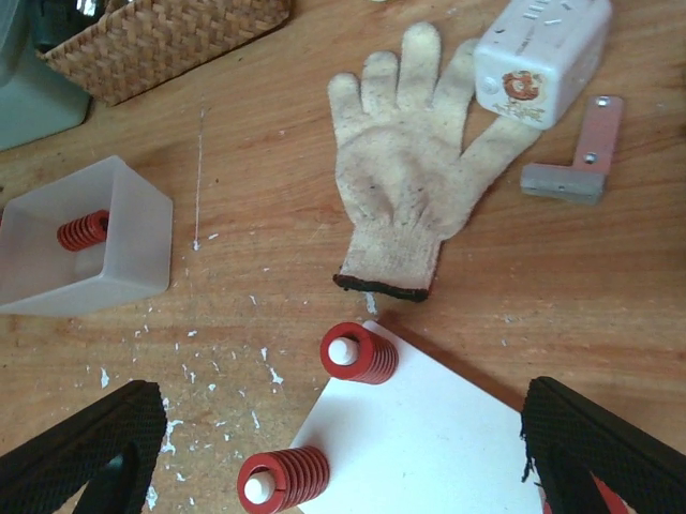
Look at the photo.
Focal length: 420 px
Seen from the camera, the spot at (411, 147) lies at a depth of 0.308 metres.
The white post plate at (429, 428) sits 0.236 metres from the camera.
The z-distance from the camera to the spot at (348, 411) is 0.258 metres.
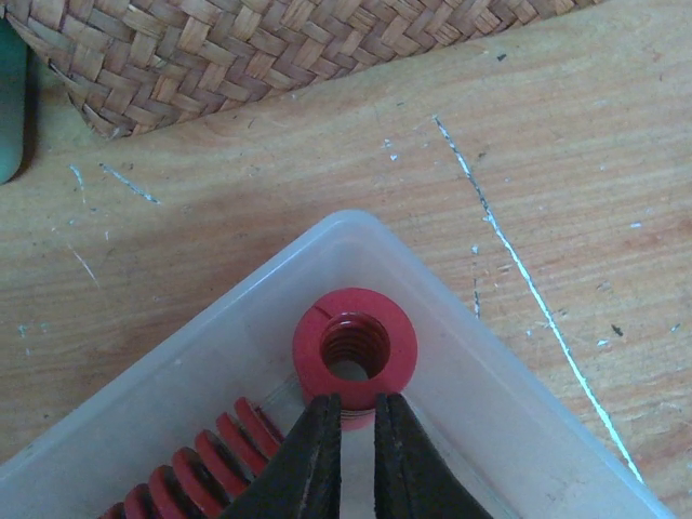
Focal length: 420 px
Seen from the camera, the upright large spring at (402, 350) lies at a depth of 0.107 metres.
The tray at (454, 369) sits 0.152 metres from the camera.
The z-distance from the camera to the spot at (367, 134) is 0.189 metres.
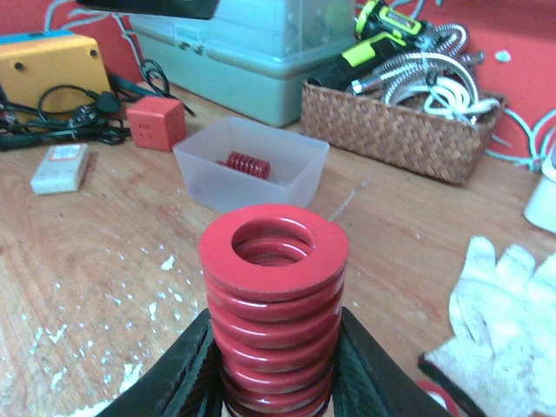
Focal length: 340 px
Seen from the camera, the spot at (120, 160) lies at a depth of 0.479 metres.
The small red spring at (249, 165) sits 0.428 metres from the camera.
The z-distance from the camera to the spot at (414, 374) is 0.254 metres.
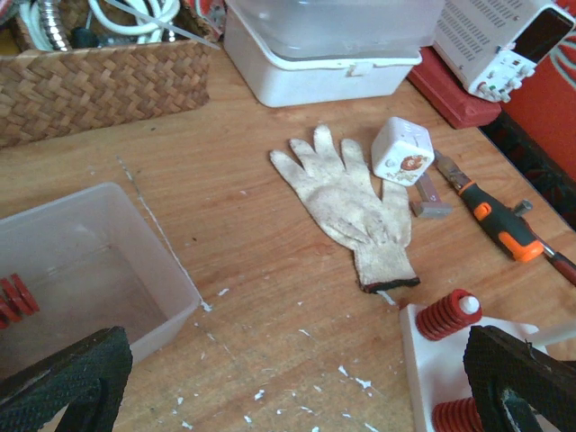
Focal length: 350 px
Seen from the camera, the spot at (418, 397) lies at a depth of 0.288 metres.
The translucent bin at (80, 261) sits 0.270 metres from the camera.
The z-distance from the camera to the spot at (486, 240) is 0.445 metres.
